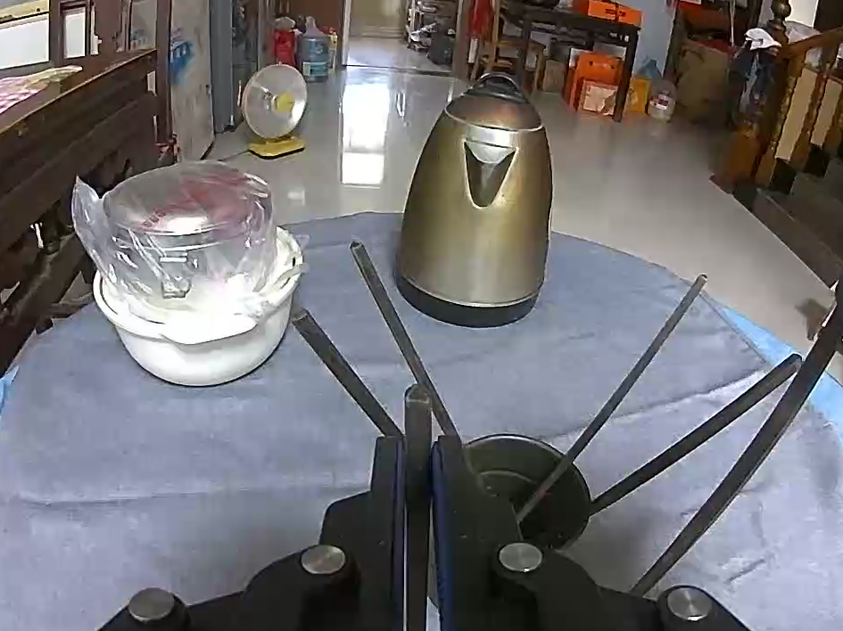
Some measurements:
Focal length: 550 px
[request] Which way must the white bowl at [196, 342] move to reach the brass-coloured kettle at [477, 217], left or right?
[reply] Right.
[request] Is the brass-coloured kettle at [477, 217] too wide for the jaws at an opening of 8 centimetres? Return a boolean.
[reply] True
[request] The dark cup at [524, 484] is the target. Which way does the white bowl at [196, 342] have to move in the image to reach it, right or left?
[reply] Right.
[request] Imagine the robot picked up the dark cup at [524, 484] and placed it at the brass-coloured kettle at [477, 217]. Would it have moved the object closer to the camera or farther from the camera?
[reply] Farther.
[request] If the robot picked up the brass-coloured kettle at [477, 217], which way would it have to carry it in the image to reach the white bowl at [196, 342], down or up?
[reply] Down.
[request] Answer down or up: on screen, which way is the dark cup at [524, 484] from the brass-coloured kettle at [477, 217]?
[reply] Down.
